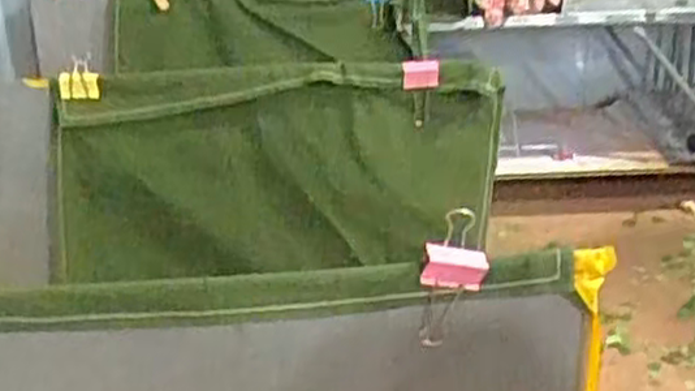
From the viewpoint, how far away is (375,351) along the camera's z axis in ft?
1.689

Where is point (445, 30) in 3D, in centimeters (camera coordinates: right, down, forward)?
(27.0, -45.0, 258.6)

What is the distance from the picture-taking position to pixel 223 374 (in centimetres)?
51.4

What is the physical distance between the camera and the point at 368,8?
1176 mm

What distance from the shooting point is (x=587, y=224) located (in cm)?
287.2

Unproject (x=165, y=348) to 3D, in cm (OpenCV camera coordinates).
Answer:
(-9.5, 8.0, 49.8)

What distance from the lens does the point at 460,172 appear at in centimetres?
88.9

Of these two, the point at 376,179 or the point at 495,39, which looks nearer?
the point at 376,179

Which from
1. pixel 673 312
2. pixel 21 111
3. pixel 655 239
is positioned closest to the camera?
pixel 21 111

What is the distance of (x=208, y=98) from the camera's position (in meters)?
0.823

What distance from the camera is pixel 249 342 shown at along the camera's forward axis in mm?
501

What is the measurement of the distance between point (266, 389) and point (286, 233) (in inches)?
13.98

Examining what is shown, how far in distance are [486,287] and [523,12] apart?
2.229 m

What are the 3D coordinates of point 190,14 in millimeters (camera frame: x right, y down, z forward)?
(-178, -205, 1086)

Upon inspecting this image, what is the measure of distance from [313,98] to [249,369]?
364mm

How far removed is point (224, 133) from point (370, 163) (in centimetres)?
13.5

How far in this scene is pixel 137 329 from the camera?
489 millimetres

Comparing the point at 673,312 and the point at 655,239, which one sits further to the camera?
the point at 655,239

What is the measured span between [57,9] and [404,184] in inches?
22.02

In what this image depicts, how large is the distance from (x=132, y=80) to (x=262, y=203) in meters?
0.158

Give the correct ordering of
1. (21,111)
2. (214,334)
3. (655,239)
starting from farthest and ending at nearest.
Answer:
(655,239) → (21,111) → (214,334)

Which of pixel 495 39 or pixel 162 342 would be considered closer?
pixel 162 342

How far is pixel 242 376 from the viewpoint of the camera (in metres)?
0.516
